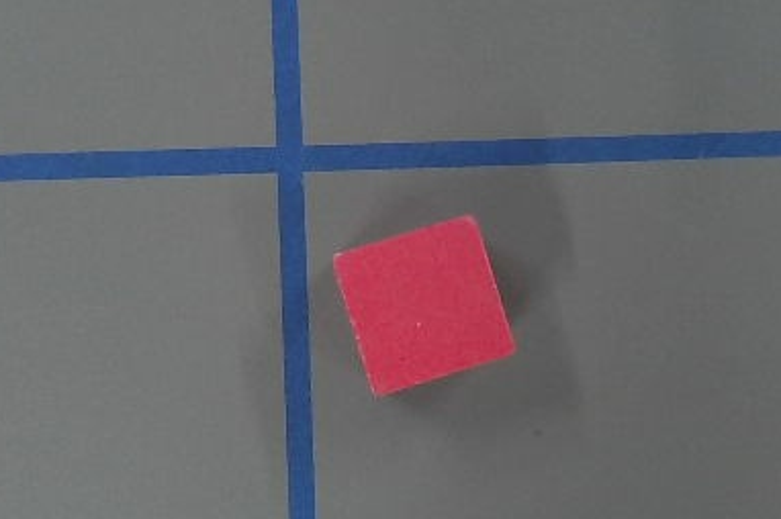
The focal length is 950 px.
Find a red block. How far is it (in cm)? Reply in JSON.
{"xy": [420, 289], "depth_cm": 31.0}
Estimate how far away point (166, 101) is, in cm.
35.5
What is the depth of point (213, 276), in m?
0.357
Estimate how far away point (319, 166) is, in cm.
35.8
